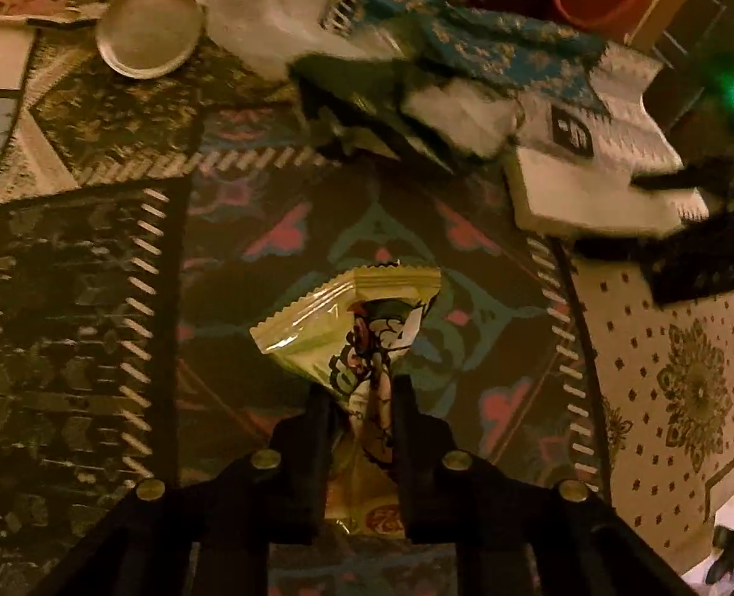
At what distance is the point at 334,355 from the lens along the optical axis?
0.105 m

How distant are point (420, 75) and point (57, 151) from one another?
217mm

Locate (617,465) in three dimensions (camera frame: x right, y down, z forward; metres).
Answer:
(0.128, 0.086, 0.150)

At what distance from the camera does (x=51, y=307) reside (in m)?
0.131

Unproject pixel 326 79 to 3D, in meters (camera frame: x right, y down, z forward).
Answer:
(-0.016, -0.090, 0.138)

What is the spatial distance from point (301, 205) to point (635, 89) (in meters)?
0.374

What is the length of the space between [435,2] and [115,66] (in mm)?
246

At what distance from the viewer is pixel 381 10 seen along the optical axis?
9.11 inches

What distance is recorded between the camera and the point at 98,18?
0.154 metres

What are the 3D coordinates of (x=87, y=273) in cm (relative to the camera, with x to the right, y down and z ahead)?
(-12.9, -1.1, 14.1)

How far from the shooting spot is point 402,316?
113 mm

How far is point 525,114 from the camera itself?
0.223m

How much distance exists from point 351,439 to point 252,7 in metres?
0.155

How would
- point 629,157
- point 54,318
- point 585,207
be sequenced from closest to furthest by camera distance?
point 54,318, point 585,207, point 629,157

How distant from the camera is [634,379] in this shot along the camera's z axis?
0.552 feet

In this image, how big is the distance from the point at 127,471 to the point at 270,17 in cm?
18.5

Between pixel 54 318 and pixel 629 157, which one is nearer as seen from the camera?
pixel 54 318

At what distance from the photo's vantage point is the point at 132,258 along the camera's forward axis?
14.9 cm

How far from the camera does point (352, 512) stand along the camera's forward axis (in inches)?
3.85

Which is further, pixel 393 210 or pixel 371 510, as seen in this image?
pixel 393 210

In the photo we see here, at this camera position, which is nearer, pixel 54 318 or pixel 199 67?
pixel 54 318

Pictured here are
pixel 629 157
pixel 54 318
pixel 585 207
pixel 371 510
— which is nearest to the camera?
pixel 371 510

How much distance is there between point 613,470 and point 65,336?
0.877ft
